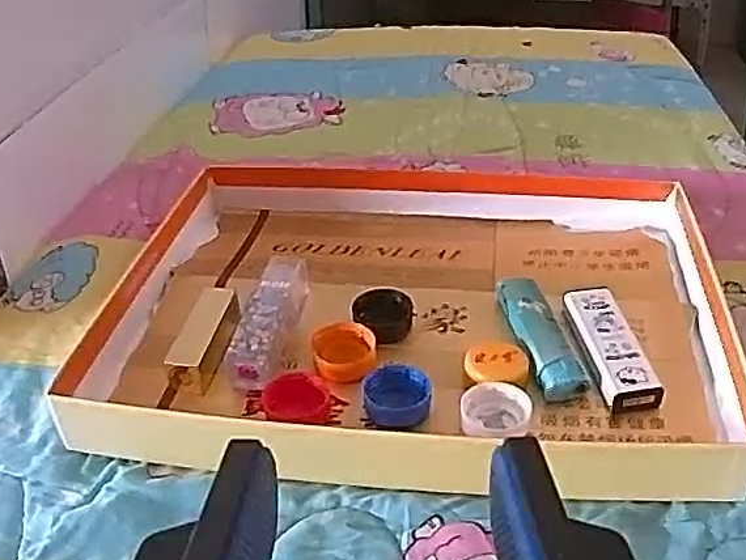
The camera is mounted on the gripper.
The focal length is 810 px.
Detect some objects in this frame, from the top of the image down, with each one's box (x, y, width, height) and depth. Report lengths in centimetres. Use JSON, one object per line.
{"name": "clear plastic container", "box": [224, 258, 86, 136], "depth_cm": 36.5}
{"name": "small wooden block", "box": [165, 287, 75, 106], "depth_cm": 36.6}
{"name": "plastic bottle cap", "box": [351, 288, 64, 59], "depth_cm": 40.1}
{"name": "plastic bottle cap", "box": [310, 322, 68, 63], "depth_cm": 38.6}
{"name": "plastic bottle cap", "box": [463, 341, 68, 44], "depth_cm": 36.2}
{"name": "plastic bottle cap", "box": [361, 364, 71, 65], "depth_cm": 35.9}
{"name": "plastic bottle cap", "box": [259, 370, 75, 55], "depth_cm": 36.0}
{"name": "plastic bottle cap", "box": [459, 382, 76, 56], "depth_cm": 35.1}

